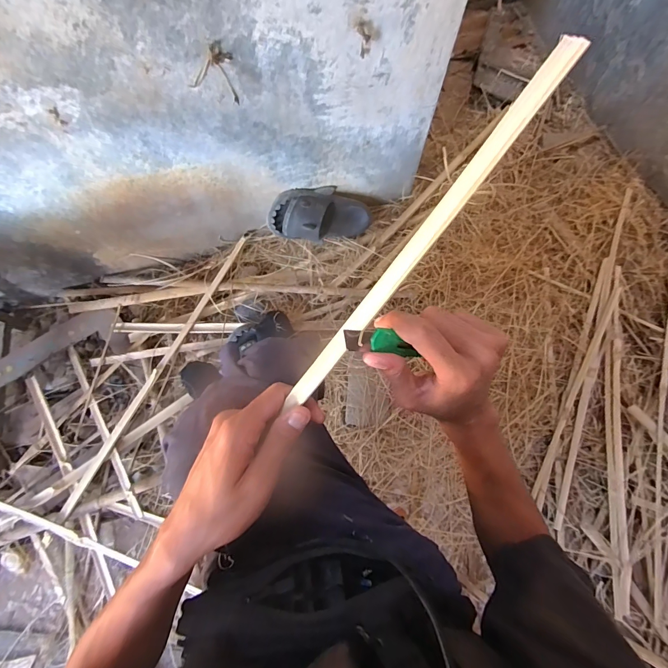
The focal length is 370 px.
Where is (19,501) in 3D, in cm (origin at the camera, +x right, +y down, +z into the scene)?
(-75.7, 40.2, 88.7)

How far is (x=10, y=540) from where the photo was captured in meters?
0.854

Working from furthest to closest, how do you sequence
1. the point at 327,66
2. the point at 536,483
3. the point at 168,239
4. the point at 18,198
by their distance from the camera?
the point at 168,239
the point at 536,483
the point at 18,198
the point at 327,66

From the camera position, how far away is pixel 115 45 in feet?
1.778

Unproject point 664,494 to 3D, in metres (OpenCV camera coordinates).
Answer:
(0.765, 0.371, 0.853)

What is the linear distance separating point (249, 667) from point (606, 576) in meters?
0.875

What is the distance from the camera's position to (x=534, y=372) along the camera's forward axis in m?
0.913

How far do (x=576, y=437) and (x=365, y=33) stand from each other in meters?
0.963

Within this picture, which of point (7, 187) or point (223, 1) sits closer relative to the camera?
point (223, 1)

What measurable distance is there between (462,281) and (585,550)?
0.689 meters

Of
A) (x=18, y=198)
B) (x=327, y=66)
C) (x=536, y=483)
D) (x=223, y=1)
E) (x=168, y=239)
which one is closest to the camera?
(x=223, y=1)

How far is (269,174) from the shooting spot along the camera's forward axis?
869 mm

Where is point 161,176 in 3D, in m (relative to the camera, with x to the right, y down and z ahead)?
(-0.370, -0.337, 0.792)

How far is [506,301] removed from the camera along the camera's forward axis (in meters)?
0.980

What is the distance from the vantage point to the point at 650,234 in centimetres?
100.4

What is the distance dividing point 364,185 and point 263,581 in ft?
2.980

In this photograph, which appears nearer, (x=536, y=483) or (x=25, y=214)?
(x=25, y=214)

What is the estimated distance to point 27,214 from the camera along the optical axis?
78.8cm

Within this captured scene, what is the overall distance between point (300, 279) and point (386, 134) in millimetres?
413

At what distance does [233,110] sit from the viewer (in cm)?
69.5

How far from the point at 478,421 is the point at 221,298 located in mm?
867

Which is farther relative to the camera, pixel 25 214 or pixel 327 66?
pixel 25 214

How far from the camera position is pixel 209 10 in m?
0.536
